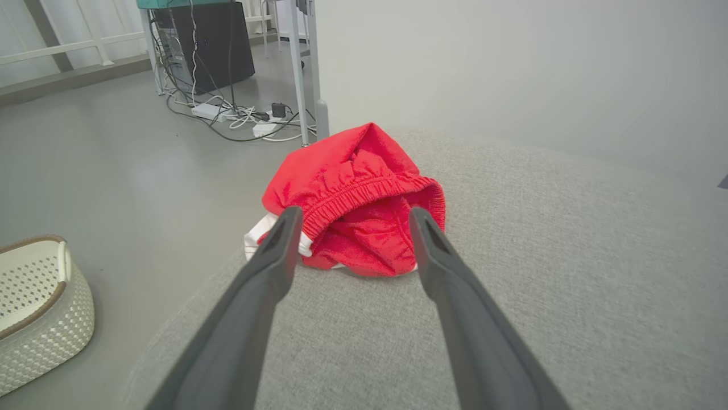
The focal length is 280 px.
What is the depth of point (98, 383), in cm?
47.4
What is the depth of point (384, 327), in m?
0.183
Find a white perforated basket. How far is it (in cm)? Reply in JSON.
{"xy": [57, 326], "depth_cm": 43.8}
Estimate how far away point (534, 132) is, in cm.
64.0
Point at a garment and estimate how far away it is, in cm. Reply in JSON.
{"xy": [350, 178], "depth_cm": 21.7}
